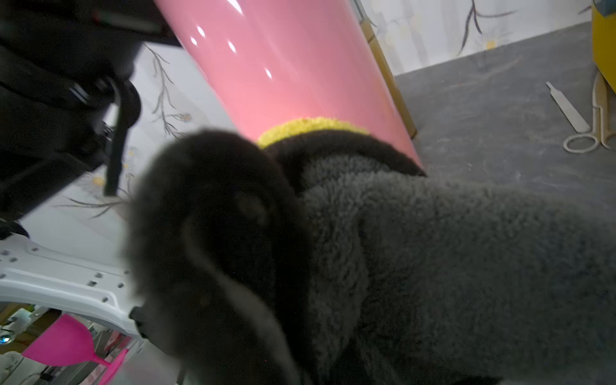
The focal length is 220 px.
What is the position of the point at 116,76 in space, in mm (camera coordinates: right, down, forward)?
(-103, -54, 114)

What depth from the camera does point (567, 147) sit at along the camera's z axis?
9.84 inches

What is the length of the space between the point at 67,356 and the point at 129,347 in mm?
111

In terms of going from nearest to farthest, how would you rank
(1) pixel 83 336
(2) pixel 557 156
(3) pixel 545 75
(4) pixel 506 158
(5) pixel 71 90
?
(5) pixel 71 90, (2) pixel 557 156, (4) pixel 506 158, (3) pixel 545 75, (1) pixel 83 336

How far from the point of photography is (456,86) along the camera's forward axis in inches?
18.30

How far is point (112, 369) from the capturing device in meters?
0.53

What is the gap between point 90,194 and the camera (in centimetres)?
49.4

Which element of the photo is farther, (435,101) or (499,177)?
(435,101)

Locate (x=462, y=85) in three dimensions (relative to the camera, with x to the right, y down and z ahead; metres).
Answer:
(0.313, -0.196, 0.451)

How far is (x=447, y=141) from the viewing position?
374mm

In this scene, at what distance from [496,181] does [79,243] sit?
0.82m

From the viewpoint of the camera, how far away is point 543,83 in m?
0.33

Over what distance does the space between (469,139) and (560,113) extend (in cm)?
10.0

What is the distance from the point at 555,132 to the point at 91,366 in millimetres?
1019

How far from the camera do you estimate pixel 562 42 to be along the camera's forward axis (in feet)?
1.19

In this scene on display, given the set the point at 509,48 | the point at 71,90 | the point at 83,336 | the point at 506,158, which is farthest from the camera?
the point at 83,336

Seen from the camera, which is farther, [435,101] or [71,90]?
[435,101]

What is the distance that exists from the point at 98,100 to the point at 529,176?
39.7 cm

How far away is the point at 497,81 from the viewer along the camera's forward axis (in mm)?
397

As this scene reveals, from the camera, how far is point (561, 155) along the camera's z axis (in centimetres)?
24.9

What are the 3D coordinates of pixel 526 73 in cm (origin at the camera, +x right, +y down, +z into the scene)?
(36.1, -17.8, 36.4)

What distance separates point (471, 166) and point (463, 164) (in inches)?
0.46
